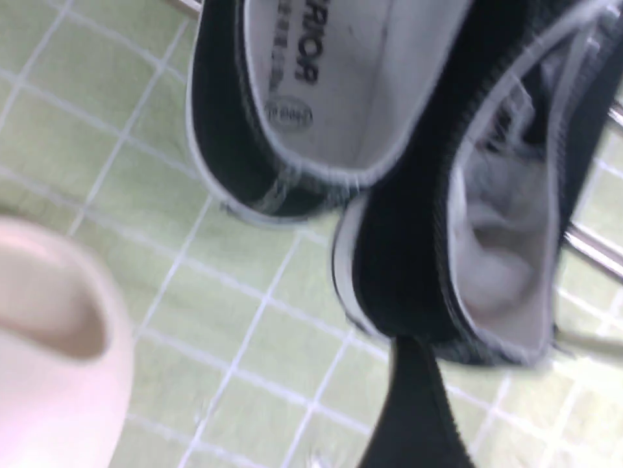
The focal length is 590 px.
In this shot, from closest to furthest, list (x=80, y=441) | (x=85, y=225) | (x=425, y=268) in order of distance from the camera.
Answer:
1. (x=425, y=268)
2. (x=80, y=441)
3. (x=85, y=225)

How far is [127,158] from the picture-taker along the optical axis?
0.279 m

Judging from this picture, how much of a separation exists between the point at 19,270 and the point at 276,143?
0.535 feet

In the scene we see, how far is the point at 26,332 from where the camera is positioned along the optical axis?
0.252 m

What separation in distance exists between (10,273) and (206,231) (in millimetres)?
89

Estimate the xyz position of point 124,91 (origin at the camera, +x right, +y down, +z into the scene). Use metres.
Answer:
(-0.089, -0.067, 0.278)

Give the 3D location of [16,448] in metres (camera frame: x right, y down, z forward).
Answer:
(-0.109, 0.079, 0.214)

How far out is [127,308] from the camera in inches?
11.09

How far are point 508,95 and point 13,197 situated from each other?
215mm

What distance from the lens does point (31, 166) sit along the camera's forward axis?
268mm

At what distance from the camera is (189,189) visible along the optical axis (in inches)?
11.31

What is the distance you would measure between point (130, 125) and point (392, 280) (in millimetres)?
159

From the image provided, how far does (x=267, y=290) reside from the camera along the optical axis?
0.299 metres

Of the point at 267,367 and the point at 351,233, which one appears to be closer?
the point at 351,233

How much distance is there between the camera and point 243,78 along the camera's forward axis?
0.493ft

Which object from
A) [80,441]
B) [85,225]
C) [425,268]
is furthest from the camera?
[85,225]

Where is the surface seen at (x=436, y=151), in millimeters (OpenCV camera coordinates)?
(36, -24, 171)

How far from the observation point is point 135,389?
285 millimetres

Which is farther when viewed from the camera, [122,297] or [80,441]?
[122,297]

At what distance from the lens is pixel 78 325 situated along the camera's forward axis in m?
0.257

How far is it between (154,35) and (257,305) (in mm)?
140

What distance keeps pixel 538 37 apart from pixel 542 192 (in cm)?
4.9
